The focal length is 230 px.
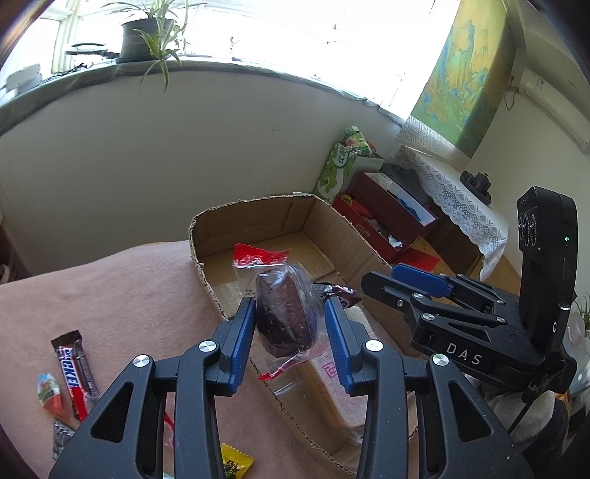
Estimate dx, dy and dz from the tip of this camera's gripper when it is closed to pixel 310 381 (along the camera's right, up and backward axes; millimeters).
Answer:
(16, -73, -24)

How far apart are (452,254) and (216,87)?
1.430m

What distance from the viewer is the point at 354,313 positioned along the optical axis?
20.7 cm

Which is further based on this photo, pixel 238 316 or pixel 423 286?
pixel 423 286

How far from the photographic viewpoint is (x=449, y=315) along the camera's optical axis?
10.1 centimetres

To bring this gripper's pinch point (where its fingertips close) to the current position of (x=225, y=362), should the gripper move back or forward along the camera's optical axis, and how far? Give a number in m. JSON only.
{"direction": "back", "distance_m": 0.058}

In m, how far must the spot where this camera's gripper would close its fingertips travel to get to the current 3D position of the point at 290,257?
0.150

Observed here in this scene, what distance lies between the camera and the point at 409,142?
0.925 meters

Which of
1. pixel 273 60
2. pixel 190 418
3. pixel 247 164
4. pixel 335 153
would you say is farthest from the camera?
pixel 273 60

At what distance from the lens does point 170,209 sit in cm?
62.3

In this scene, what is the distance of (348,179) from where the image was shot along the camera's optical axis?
788mm

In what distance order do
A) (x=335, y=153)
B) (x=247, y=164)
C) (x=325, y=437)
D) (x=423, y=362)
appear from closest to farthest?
(x=423, y=362) < (x=325, y=437) < (x=247, y=164) < (x=335, y=153)

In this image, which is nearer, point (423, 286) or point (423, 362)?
point (423, 362)

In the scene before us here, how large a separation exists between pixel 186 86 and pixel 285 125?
12.94 inches

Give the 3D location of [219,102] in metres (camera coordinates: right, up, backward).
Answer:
(-0.179, 0.361, -0.473)

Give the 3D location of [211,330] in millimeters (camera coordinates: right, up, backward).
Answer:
(-73, -80, -192)

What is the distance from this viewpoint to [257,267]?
4.98 inches

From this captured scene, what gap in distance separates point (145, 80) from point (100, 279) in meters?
0.445

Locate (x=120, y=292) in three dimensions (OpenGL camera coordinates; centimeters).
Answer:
(-17.4, -4.9, -18.1)

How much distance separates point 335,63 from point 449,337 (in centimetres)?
176.2

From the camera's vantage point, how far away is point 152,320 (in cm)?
17.7

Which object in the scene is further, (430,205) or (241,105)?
(430,205)

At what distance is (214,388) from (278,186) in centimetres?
78.9

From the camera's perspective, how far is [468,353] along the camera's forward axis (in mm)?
75

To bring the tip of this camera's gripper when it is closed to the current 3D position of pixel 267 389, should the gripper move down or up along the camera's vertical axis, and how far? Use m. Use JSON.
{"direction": "down", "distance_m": 0.054}

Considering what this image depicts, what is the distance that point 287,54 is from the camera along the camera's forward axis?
103.6 cm
